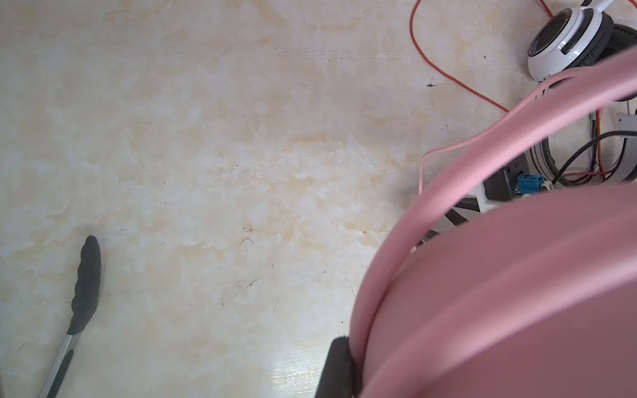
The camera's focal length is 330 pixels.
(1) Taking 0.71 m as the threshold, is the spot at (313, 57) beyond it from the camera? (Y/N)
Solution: N
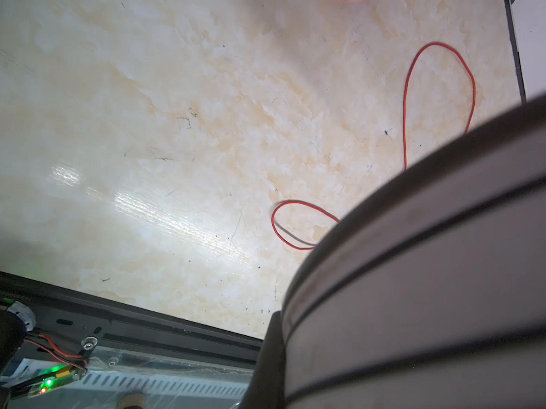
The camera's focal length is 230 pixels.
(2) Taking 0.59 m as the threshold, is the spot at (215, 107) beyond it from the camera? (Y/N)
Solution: N
